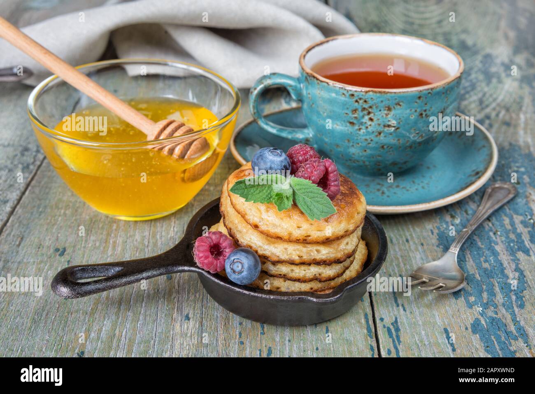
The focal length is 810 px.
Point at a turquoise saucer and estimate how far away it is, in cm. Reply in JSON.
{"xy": [408, 185], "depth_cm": 48.2}
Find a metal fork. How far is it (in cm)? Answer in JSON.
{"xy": [447, 263], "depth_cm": 43.2}
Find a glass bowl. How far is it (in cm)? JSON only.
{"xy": [138, 160], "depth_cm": 43.5}
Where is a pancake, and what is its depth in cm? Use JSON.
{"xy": [298, 269], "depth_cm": 38.4}
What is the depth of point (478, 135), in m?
0.52
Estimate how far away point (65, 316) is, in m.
0.40
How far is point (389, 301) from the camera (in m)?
0.41
